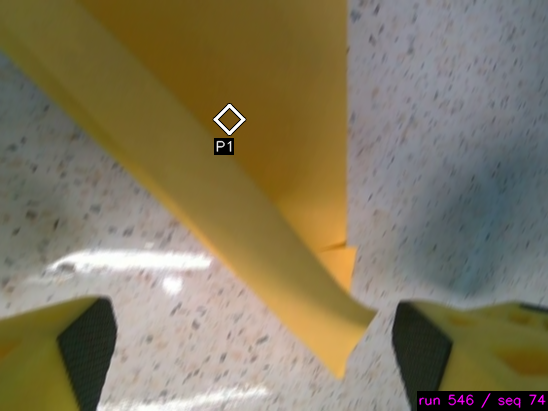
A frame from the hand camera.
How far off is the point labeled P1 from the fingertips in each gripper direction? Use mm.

Left: 8 millimeters, then up: 35 millimeters, then forward: 46 millimeters.

